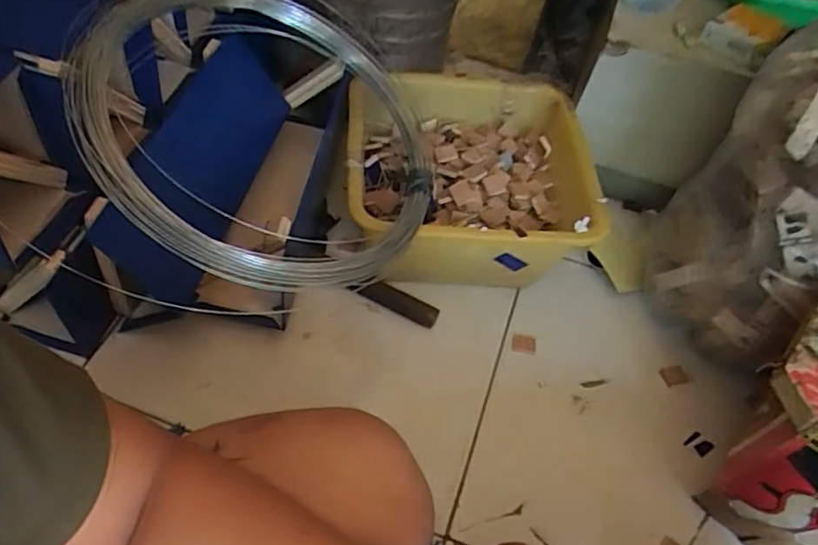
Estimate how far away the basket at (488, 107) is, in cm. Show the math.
Endpoints: (345, 184), (599, 184)
Actual span ~ 30.1 cm
Span in pixels = 599 - 345 = 254 px
Focal length ~ 580 px
Distance = focal length * actual span / span in pixels = 580 * 30.1 / 254 = 68.7 cm
